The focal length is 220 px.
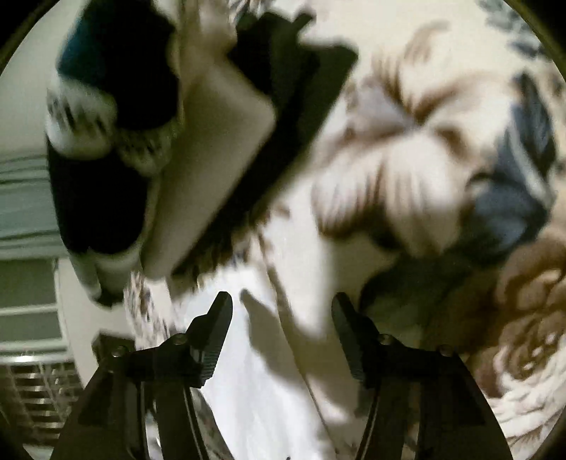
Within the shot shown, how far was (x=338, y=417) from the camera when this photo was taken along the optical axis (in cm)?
10.9

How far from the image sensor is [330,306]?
11.8 centimetres

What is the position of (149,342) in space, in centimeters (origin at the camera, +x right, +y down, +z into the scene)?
(-42.8, 33.9, 56.1)

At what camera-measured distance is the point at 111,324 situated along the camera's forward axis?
0.961 meters

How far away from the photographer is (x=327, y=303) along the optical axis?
4.71 inches

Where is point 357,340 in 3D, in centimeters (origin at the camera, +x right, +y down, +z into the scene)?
(3.1, 4.0, 7.6)

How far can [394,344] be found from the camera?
67 mm

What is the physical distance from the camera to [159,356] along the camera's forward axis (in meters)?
0.066

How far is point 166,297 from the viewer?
340mm

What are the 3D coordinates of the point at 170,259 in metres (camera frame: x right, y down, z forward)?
(-0.096, 0.018, 0.173)

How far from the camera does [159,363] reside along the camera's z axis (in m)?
0.062

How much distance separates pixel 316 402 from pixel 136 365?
4.76 inches

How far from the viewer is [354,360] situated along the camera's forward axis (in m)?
0.073
